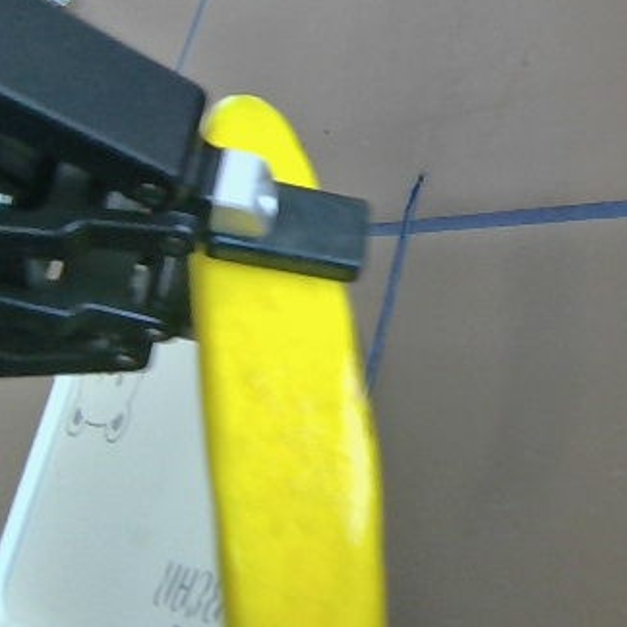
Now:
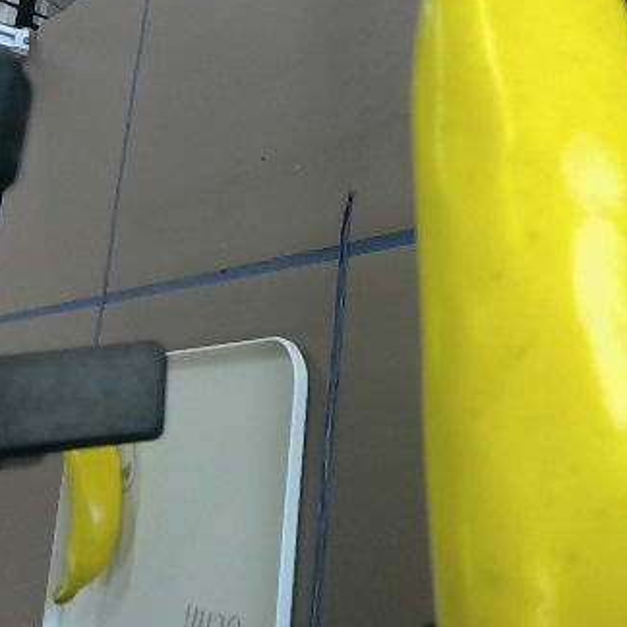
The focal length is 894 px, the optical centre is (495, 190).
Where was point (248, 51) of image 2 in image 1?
[324, 29]
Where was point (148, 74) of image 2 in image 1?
[204, 39]
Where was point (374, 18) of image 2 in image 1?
[471, 13]
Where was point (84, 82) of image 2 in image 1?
[127, 39]
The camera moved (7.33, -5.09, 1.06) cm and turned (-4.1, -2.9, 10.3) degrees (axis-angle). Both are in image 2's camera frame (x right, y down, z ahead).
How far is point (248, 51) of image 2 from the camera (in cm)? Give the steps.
Same point in image 1: (324, 29)
Lens distortion: small
Without the rotation = (324, 29) rotated by (4.1, 2.9, -10.3) degrees = (336, -6)
Shift in x = 336 - 248 = 88 px
Pixels from centre = 336 - 495 = -159 px
Depth = (focal length * move right - pixels from centre * move ahead) / shift = (894 * 7.33 - (-159) * 1.06) / 88 = (6553.02 - (-168.54)) / 88 = 6721.56 / 88 = 76.4 cm
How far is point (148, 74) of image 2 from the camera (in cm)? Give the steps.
Same point in image 1: (204, 39)
Lens distortion: small
Without the rotation = (204, 39) rotated by (4.1, 2.9, -10.3) degrees = (222, 26)
Shift in x = 222 - 148 = 74 px
Pixels from centre = 222 - 495 = -273 px
Depth = (focal length * move right - pixels from centre * move ahead) / shift = (894 * 7.33 - (-273) * 1.06) / 74 = (6553.02 - (-289.38)) / 74 = 6842.4 / 74 = 92.5 cm
